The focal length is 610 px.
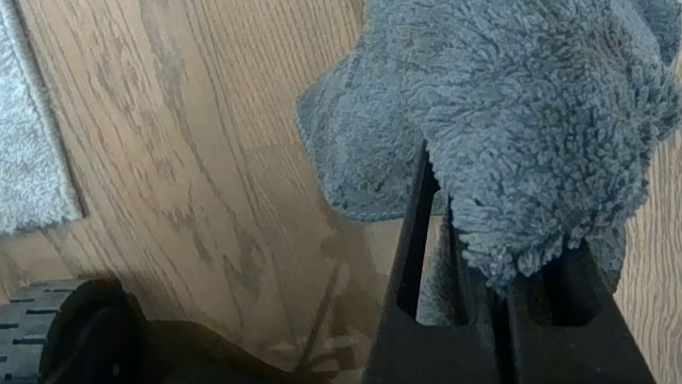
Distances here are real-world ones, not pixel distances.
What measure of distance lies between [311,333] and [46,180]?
258mm

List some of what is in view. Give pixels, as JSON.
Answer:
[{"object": "dark grey-teal fuzzy cloth", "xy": [512, 33]}]

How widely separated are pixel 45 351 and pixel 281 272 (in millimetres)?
182

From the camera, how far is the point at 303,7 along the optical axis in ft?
1.468

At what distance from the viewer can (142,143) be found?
0.514 metres

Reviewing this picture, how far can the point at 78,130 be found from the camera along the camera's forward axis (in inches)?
20.36

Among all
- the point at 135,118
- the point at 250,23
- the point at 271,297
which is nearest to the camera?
the point at 250,23

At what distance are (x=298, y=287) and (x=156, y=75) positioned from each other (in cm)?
21.5

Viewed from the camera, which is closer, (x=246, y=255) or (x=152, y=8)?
(x=152, y=8)

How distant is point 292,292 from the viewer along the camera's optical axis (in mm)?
558

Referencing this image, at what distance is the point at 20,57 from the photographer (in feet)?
1.604

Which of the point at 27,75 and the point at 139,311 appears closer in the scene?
the point at 27,75

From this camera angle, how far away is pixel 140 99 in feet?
1.634

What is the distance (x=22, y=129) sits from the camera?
1.664 feet

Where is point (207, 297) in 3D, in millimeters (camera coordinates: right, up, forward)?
(-119, -94, 572)

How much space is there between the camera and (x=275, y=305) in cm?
56.6

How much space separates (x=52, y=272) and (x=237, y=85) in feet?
0.840

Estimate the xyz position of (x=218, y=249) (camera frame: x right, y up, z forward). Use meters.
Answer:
(-0.105, -0.048, 0.548)
